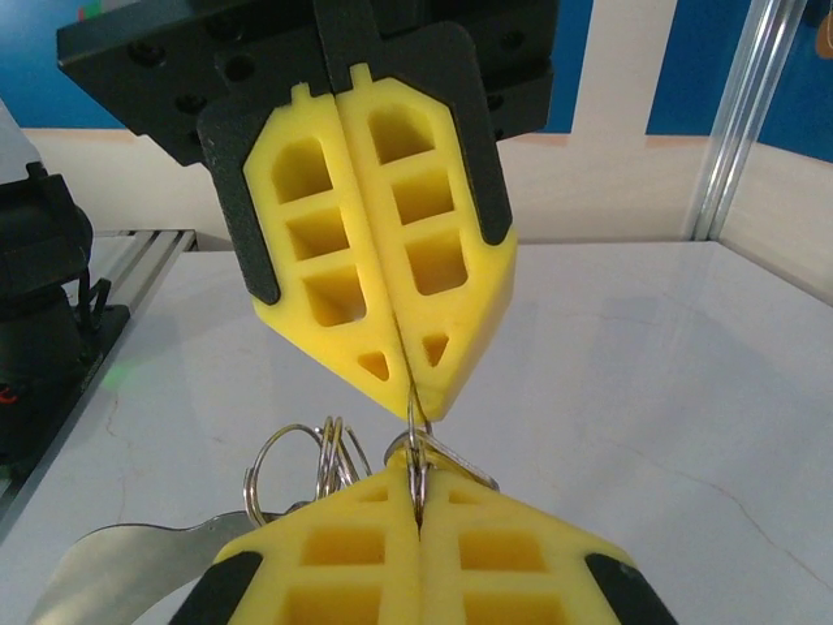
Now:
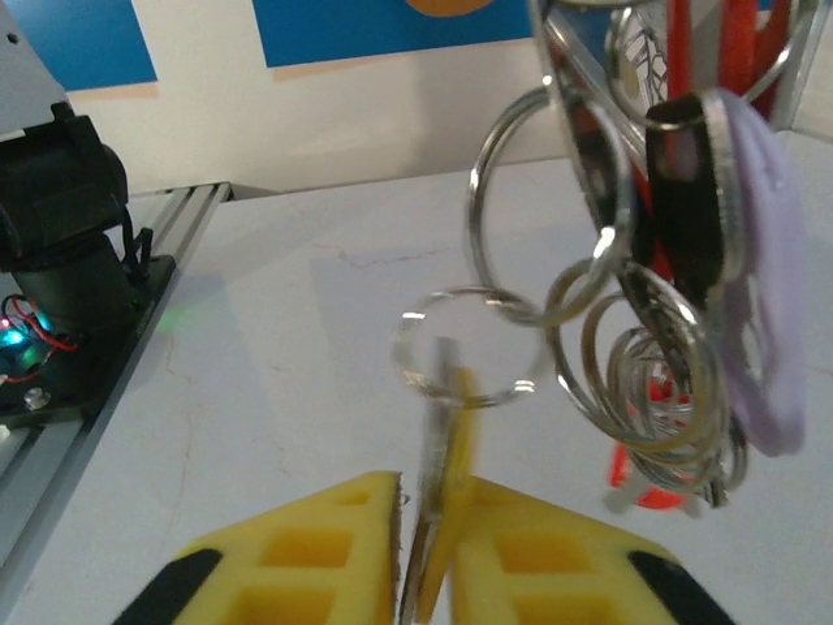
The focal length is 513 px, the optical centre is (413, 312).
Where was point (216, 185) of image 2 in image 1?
[181, 232]
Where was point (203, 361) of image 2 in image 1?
[146, 424]
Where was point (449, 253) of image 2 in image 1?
hidden
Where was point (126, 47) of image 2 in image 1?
hidden
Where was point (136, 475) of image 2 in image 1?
[61, 546]
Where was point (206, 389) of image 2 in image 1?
[145, 456]
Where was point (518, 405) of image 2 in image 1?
hidden
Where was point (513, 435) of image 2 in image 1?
hidden
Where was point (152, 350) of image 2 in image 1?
[95, 408]
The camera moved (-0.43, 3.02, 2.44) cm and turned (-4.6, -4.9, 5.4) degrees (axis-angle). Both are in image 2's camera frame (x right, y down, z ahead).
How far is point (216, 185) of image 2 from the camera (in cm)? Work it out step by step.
In image 1: (181, 232)
Lens distortion: small
Without the rotation = (181, 232) rotated by (4.6, 4.9, -5.4) degrees = (221, 213)
Parallax in y = 213 - 185 = 28 px
Pixels from centre = 213 - 312 = -99 px
Depth = (focal length * move down - pixels from centre * move ahead) / parallax = (513 * 3.02 - (-99) * 2.44) / 28 = (1549.26 - (-241.56)) / 28 = 1790.82 / 28 = 64.0 cm
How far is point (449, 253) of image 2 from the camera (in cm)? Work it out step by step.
In image 1: hidden, so can't triangulate
Depth by eye ≈ 43.8 cm
